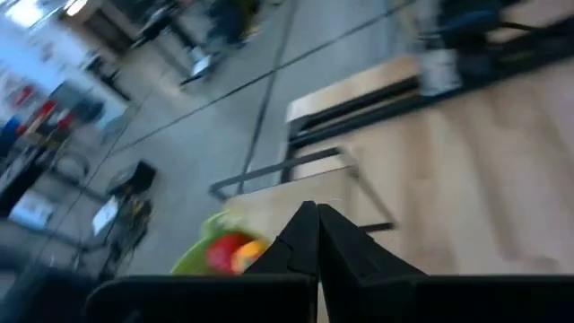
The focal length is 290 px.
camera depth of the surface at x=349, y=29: 273.9 cm.
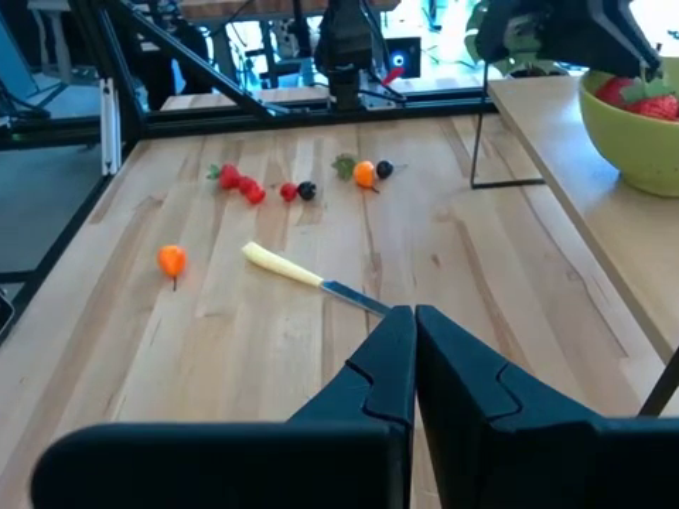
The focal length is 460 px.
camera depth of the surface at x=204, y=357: 43.9 cm.
